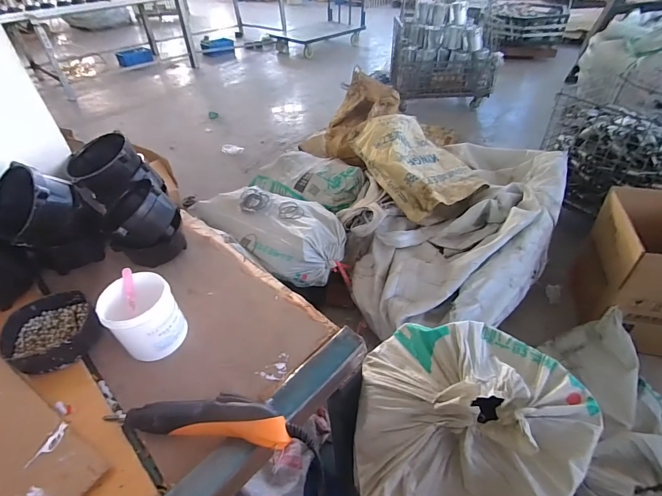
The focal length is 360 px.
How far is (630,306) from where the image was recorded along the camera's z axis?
1.330 meters

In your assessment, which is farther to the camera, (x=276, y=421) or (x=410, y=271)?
(x=410, y=271)

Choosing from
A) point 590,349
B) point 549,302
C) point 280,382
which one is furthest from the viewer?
point 549,302

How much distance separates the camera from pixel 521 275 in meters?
1.298

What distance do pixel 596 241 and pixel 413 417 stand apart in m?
1.351

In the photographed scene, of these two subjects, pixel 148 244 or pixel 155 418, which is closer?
pixel 155 418

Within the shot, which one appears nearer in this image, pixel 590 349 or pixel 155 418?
pixel 155 418

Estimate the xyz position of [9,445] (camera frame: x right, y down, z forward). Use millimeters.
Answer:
(-409, 251, 458)

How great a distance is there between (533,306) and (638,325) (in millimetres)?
354

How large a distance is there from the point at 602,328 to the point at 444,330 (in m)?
1.101

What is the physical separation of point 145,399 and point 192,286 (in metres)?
0.217

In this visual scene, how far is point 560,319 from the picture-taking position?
1.568m

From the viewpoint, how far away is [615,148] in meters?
1.622

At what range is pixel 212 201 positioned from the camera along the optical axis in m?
1.775

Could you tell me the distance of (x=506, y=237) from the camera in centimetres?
132.1

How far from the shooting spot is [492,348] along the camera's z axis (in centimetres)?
61.2

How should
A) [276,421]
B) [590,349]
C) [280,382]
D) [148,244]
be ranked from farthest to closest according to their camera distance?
[590,349], [148,244], [280,382], [276,421]

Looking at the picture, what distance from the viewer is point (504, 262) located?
1.331m

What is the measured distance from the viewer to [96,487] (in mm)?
425

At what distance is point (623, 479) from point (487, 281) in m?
0.625

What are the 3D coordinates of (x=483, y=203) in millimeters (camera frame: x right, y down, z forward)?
(628, -182, 1487)

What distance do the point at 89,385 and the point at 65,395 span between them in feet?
0.097

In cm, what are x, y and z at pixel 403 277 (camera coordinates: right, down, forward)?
(27.8, 11.5, 138.9)
